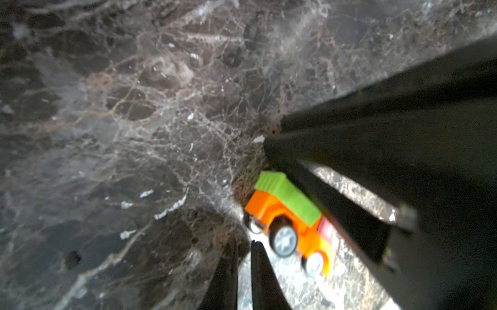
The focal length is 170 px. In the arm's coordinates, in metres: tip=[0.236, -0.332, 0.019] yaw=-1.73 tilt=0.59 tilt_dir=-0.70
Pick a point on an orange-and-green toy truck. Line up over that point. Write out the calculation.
Orange-and-green toy truck: pixel (285, 215)
Going straight down, the gripper lands at: (241, 244)
Gap right in the image ≈ 0.015 m
Gap up in the image ≈ 0.021 m
Image right, in the arm's axes = (cos(yaw), sin(yaw)) = (cos(-1.73), sin(-1.73)) = (-0.159, -0.987)
Image up, in the arm's axes = (-sin(yaw), cos(yaw)) = (0.987, -0.159)
Move = gap right * image right + gap up * image up = 0.015 * (-0.159, -0.987) + 0.021 * (0.987, -0.159) = (0.018, -0.018) m
Target = tip + move = (0.236, -0.332) + (0.018, -0.018) = (0.254, -0.350) m
Length of the move = sqrt(0.018^2 + (-0.018)^2) = 0.025 m
Lined up to begin with (within 0.02 m)? 0.025 >= 0.02, so no
